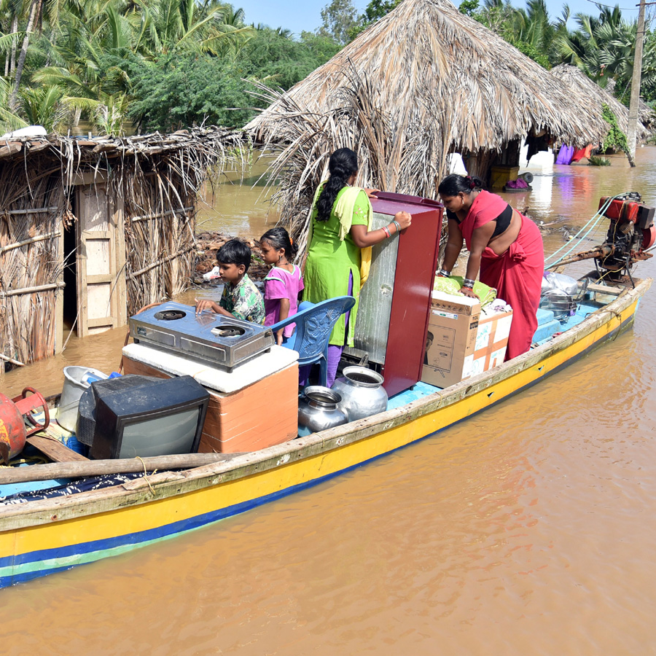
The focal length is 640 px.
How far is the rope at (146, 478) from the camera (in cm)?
340.4
